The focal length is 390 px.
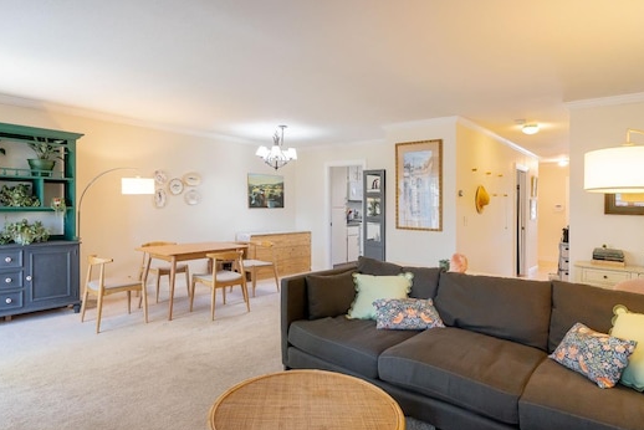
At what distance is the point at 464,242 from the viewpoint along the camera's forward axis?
5.36 meters

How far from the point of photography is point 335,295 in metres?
2.97

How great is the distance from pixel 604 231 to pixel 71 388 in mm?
5227

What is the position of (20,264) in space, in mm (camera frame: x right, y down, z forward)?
(-3188, 520, 3863)

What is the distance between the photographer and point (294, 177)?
26.1 ft

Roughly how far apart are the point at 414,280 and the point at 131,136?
435cm

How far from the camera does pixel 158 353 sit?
3.22 metres

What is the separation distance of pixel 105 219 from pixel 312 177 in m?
3.98

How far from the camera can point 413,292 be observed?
295cm

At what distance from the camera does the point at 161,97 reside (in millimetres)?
4163

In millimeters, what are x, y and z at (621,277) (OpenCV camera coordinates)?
(2883, 614, 4003)

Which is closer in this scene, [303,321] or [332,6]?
[332,6]

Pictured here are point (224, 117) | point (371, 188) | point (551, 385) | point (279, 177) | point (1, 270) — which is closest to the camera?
point (551, 385)

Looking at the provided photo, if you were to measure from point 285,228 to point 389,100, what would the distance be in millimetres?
4009

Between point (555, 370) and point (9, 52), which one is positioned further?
point (9, 52)

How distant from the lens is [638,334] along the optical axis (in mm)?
1981

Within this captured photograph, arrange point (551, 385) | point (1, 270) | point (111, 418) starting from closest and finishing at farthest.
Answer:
point (551, 385) → point (111, 418) → point (1, 270)

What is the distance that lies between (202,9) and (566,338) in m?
2.77

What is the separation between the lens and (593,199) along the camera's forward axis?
4497mm

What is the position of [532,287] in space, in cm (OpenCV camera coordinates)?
(131, 46, 254)

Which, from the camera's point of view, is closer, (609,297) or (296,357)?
(609,297)

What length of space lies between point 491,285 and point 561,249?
4.01 meters

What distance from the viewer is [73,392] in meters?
2.50
